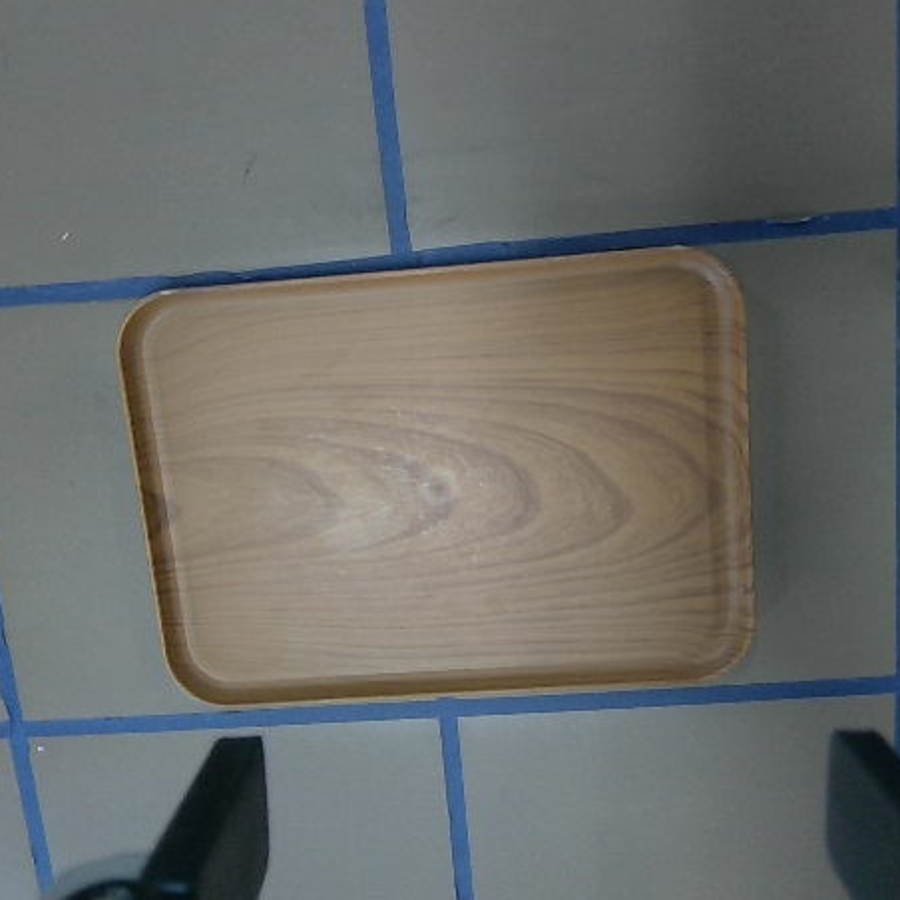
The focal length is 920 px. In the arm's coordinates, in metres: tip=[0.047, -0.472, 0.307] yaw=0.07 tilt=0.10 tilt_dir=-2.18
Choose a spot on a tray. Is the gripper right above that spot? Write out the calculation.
Tray: at (452, 480)
Spot straight below the gripper: (533, 425)
Gap right in the picture ≈ -0.041 m
Gap up in the picture ≈ -0.029 m
Picture right, in the arm's axes = (cos(yaw), sin(yaw)) = (cos(0.07), sin(0.07)) = (0.998, 0.070)
Picture up, in the arm's axes = (-sin(yaw), cos(yaw)) = (-0.070, 0.998)
Move = gap right × picture right + gap up × picture up = -0.041 × (0.998, 0.070) + (-0.029) × (-0.070, 0.998) = (-0.039, -0.032) m
Target = tip + move = (0.047, -0.472) + (-0.039, -0.032) = (0.008, -0.504) m
Length of the move = √((-0.039)² + (-0.032)²) = 0.050 m
Lined up (within 0.02 m)? 0.050 ≥ 0.02, so no
